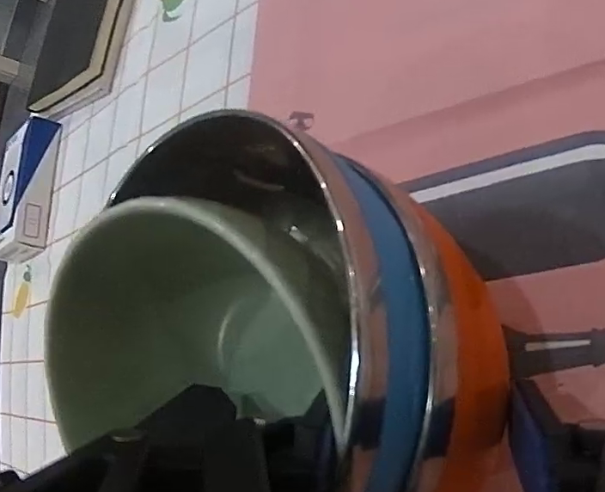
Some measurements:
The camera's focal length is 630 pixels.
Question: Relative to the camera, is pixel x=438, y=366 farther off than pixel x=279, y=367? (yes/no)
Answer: No

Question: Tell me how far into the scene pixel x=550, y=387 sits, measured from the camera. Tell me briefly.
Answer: Seen from the camera, pixel x=550, y=387 lies at a depth of 19.1 cm.

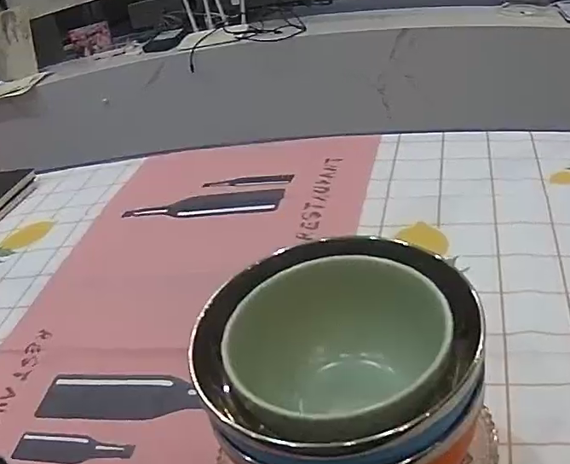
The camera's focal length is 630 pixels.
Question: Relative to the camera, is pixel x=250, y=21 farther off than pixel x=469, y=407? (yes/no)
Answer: Yes

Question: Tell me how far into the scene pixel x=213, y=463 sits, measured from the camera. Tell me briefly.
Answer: Seen from the camera, pixel x=213, y=463 lies at a depth of 36.6 cm.

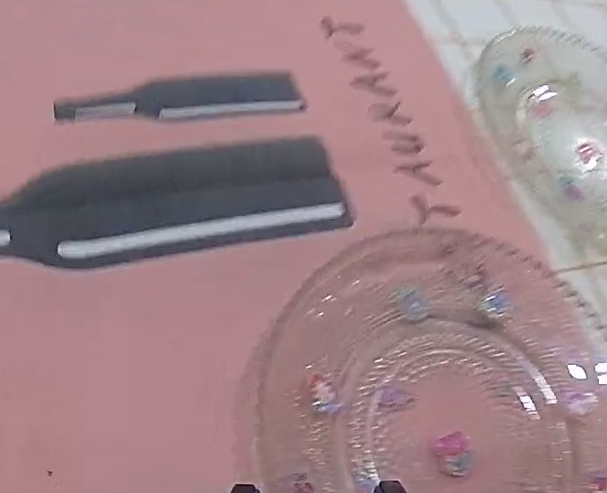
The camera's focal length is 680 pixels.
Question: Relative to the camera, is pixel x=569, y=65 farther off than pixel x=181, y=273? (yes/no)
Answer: Yes

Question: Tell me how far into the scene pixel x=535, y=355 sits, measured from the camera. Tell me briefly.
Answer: Seen from the camera, pixel x=535, y=355 lies at a depth of 24.7 cm.

